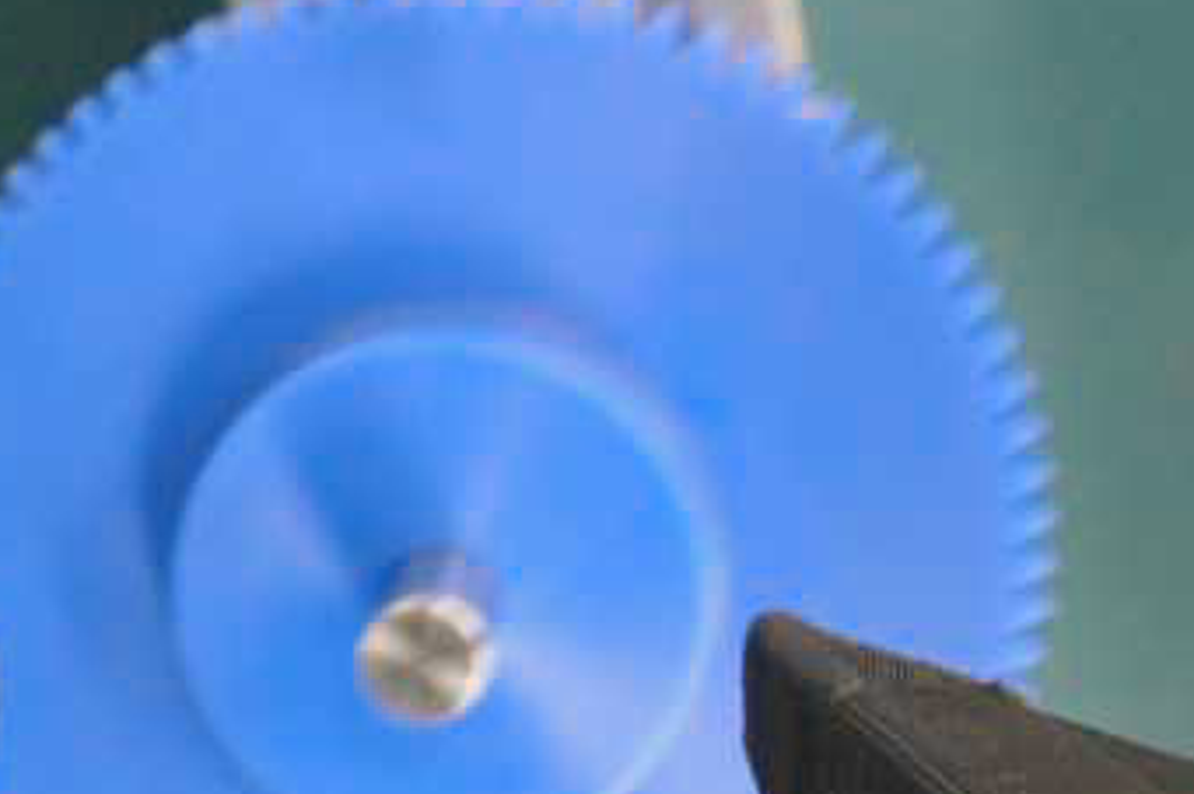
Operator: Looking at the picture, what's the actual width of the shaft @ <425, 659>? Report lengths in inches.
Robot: Measured across, the shaft @ <425, 659> comes to 0.5 inches.
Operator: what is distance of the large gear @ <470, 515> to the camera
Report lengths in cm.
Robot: The large gear @ <470, 515> appears at a camera distance of 22.3 centimetres.
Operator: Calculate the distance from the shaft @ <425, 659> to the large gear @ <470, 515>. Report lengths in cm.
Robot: distance from the shaft @ <425, 659> to the large gear @ <470, 515> is roughly 1.8 centimetres
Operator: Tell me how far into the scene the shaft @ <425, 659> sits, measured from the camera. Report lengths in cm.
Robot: The range from the camera to the shaft @ <425, 659> is 21.1 centimetres.
